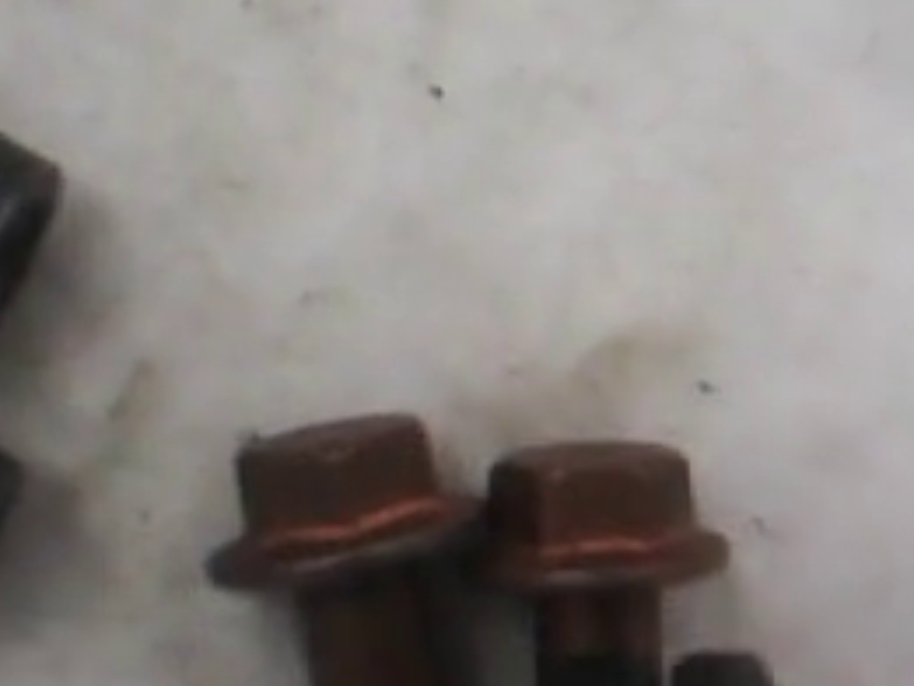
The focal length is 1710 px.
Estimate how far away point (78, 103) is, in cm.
13.4
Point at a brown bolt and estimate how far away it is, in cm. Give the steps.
Position in the image: (597, 526)
Edge pixels: (499, 584), (701, 527)
Apparent size = sqrt((701 - 499)**2 + (584 - 527)**2) = 210 px
True size ~ 1.6 cm
Distance from the camera = focal length * true size / apparent size = 1710 * 1.6 / 210 = 13.0 cm
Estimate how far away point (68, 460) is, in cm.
13.3
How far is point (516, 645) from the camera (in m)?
0.134
